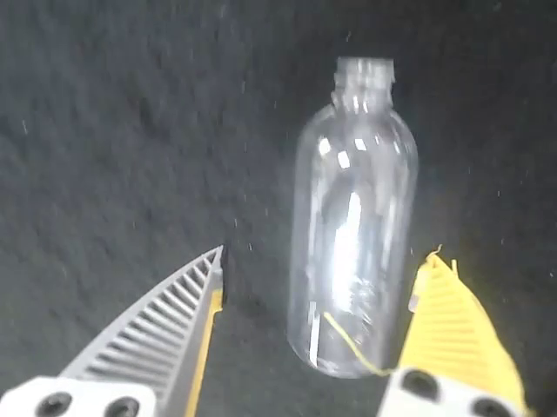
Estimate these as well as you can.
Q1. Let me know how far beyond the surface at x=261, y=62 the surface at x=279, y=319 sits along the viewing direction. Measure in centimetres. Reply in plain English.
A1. Looks like 4.0 cm.

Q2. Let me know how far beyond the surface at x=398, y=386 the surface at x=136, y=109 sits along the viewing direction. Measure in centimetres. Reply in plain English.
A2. Looks like 8.7 cm.

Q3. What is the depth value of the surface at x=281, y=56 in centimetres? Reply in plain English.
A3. Maybe 15.1 cm.

